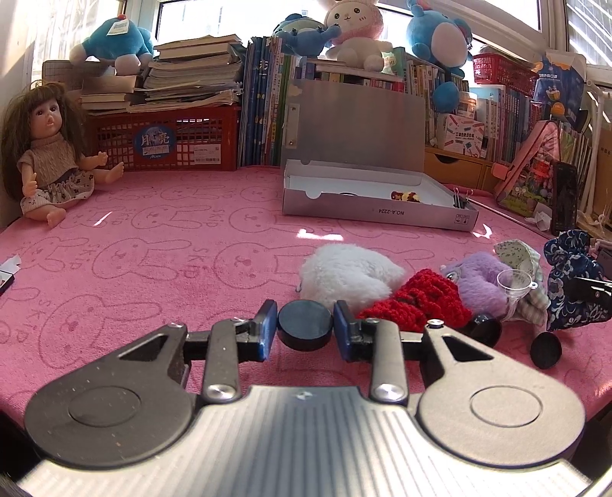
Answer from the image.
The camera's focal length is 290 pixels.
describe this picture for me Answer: a gripper holds a small black disc over a pink surface with bunny outlines, with soft items, an open box, books and plush toys beyond it.
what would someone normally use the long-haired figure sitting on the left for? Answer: playing with as a doll
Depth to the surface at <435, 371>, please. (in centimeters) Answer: Approximately 7.3 centimetres.
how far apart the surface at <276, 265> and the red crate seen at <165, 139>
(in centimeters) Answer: Approximately 45.5 centimetres.
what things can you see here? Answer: a doll, stuffed toys, lots of books, red baskets, an open shallow box, some fuzzy and fabric items, black round pieces and a gripper.
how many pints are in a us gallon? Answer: 8 pints
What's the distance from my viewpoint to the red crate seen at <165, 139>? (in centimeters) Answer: Approximately 53.8 centimetres.
